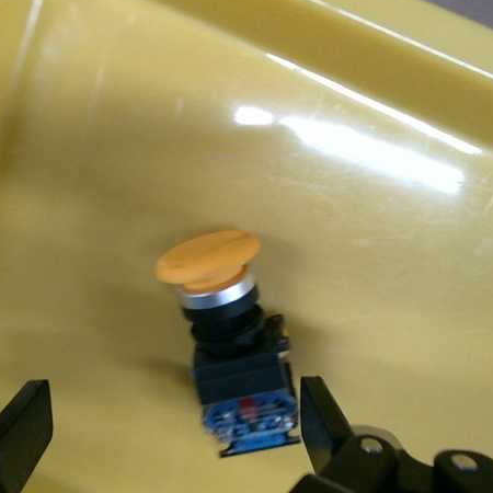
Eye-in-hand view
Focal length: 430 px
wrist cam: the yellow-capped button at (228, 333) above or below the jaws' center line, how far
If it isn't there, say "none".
2.5 centimetres up
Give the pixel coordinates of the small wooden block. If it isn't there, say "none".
none
